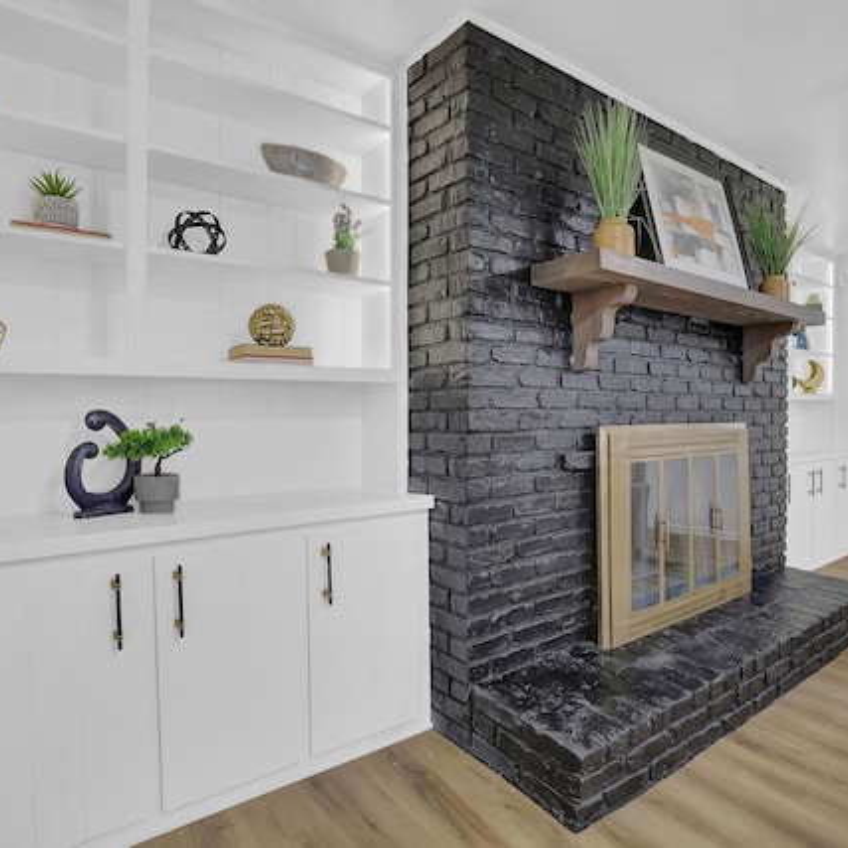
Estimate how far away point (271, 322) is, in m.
2.221
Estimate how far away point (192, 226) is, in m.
2.123
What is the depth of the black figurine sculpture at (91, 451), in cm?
186.9
